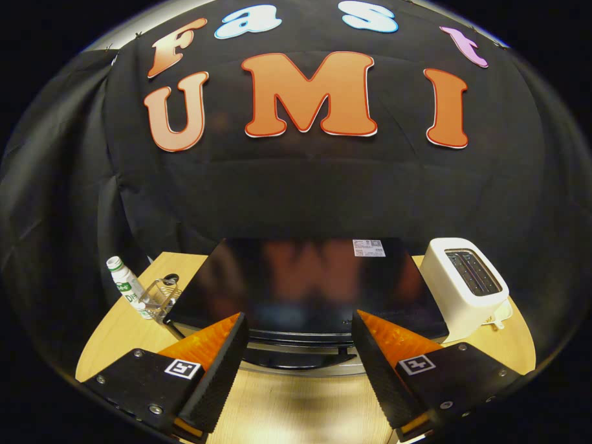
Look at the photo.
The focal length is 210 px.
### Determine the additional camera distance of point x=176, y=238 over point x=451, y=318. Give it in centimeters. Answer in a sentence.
Point x=176, y=238 is farther by 55.5 cm.

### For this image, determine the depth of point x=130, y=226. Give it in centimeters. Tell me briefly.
About 76.1 cm.

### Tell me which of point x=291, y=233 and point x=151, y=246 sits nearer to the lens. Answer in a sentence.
Point x=291, y=233 is the nearer one.

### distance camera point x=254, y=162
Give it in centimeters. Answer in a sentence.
That's 57.7 cm.

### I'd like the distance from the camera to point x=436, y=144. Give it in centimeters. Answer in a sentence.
I'd estimate 45.3 cm.

